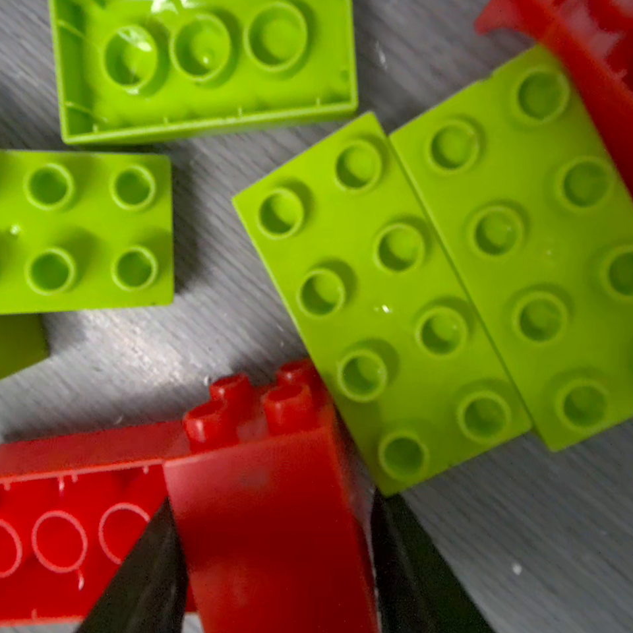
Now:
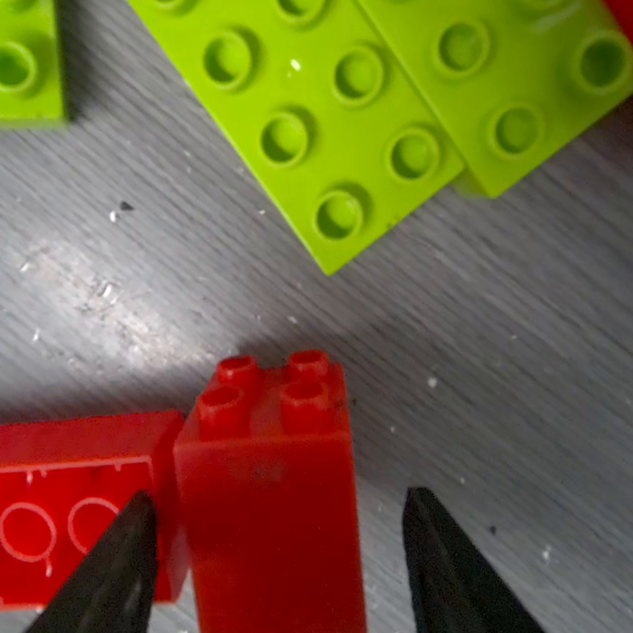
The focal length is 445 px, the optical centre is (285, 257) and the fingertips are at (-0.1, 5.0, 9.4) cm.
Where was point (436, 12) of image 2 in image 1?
[521, 282]
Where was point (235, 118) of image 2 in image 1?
[321, 344]
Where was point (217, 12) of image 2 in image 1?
[320, 244]
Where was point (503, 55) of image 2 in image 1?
[582, 329]
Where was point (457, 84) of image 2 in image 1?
[533, 350]
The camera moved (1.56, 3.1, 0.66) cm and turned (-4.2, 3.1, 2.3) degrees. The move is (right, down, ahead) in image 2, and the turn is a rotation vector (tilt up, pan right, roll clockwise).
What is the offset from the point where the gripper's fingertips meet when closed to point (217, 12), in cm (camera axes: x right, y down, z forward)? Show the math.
Same point in image 1: (320, 244)
Lens distortion: small
Corrected for the turn = (320, 244) rotated by (4.2, -3.1, -2.3) degrees = (295, 210)
Disparity in y = 210 - 12 = 198 px
Pixels from centre = 210 - 257 = -47 px
Depth = (focal length × move down - pixels from centre × move ahead) / disparity = (445 × 3.1 - (-47) × 0.66) / 198 = (1379.5 - (-31.02)) / 198 = 1410.52 / 198 = 7.1 cm
Right of the camera ≈ -1.1 cm
Down from the camera ≈ -3.7 cm
From the fingertips = (right, down, depth) - fingertips = (-1.1, -3.7, 7.1) - (-0.1, 5.0, 9.4) = (-1.0, -8.7, -2.3) cm
Would closing now pinch that exact spot? no
